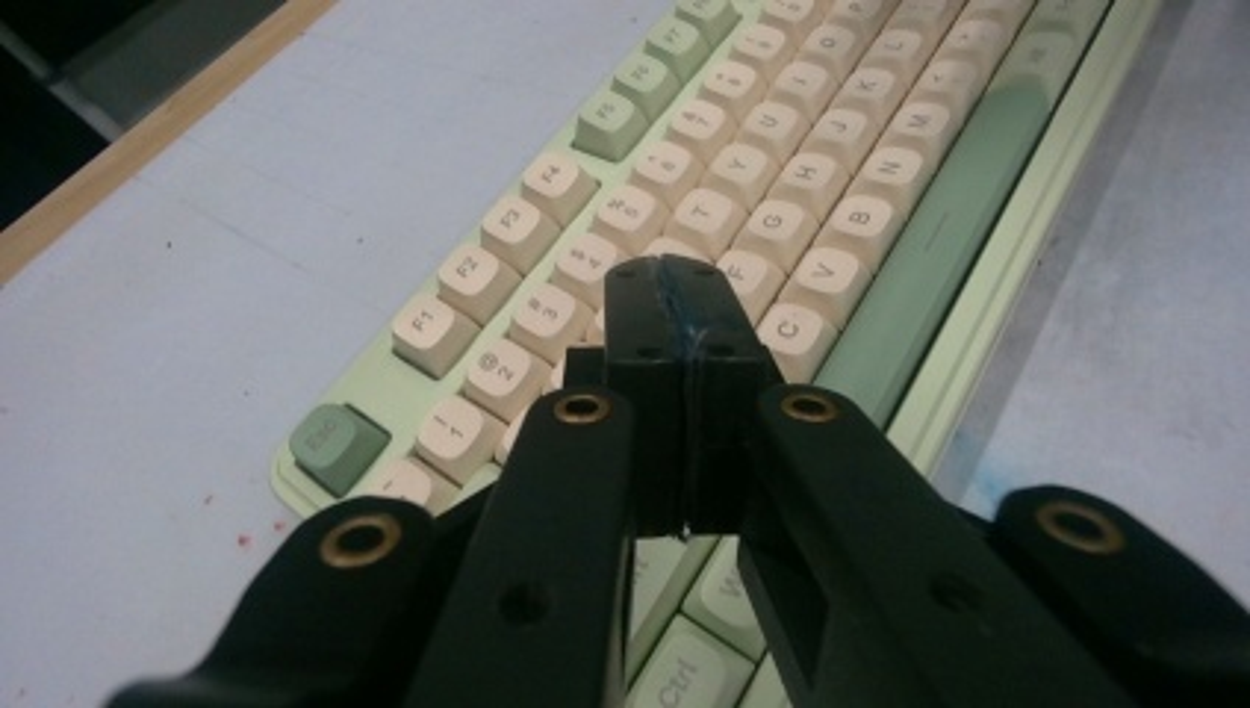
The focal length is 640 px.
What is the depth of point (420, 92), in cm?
30.2
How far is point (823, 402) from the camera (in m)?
0.08
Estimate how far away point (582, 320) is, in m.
0.17
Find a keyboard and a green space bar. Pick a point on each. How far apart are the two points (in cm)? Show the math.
Keyboard: pixel (829, 146), depth ≈ 17.8 cm
Green space bar: pixel (882, 343), depth ≈ 14.5 cm
Difference across the image ≈ 5.6 cm
Depth difference = 17.8 - 14.5 = 3.3 cm
Total distance = √(difference across the image² + depth difference²) = √(5.6² + 3.3²) = 6.5 cm
